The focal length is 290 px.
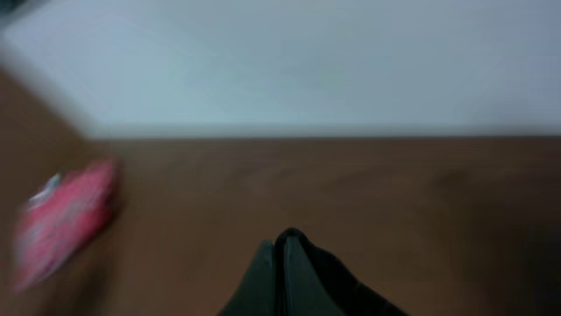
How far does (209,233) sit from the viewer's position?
45.0cm

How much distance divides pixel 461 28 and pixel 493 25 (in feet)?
0.09

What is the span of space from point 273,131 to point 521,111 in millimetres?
371

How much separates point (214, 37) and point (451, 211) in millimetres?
412

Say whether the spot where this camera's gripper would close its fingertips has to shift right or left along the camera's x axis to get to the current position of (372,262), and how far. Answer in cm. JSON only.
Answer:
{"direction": "right", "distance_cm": 10.7}

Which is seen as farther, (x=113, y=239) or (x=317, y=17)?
(x=113, y=239)

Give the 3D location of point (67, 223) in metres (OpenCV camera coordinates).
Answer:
(-0.418, 0.132, 0.558)

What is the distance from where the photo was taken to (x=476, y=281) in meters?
0.27

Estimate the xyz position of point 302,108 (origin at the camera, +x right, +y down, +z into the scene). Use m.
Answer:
(0.043, -0.083, 0.489)

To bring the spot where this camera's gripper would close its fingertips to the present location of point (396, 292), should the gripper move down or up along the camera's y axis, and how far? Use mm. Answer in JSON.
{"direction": "down", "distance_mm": 105}

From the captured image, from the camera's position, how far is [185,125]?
70.3 cm

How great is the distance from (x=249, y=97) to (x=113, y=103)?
43.4cm

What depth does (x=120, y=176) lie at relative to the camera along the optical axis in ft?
2.27

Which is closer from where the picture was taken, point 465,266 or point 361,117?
point 465,266

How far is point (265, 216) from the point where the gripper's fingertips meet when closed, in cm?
33.7

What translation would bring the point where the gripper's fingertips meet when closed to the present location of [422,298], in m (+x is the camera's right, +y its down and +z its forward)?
(0.143, 0.105, 0.185)

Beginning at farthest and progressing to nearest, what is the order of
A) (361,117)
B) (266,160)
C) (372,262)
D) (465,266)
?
(266,160) → (361,117) → (372,262) → (465,266)

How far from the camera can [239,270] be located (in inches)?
15.08

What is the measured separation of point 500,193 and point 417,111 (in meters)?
0.14

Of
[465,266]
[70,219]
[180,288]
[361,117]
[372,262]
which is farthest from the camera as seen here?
[70,219]

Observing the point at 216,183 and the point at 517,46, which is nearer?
the point at 517,46

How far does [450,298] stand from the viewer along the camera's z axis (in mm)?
269

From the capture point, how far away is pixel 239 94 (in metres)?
0.53

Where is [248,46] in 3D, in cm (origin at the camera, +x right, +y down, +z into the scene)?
(-4.5, -16.8, 43.4)

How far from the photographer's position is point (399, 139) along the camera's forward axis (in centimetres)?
42.0

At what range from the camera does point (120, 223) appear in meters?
0.56

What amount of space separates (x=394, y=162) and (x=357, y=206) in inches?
3.30
